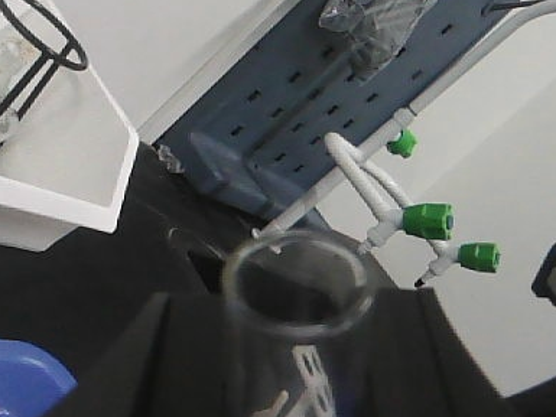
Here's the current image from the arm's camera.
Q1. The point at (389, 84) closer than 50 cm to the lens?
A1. No.

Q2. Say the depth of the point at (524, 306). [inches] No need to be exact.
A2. Approximately 59 in.

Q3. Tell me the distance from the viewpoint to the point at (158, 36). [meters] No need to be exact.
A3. Approximately 0.82 m.

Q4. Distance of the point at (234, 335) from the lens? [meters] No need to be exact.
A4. Approximately 0.09 m.

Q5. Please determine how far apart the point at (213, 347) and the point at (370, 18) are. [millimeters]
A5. Approximately 807 mm.

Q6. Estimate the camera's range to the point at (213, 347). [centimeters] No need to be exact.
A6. Approximately 9 cm.

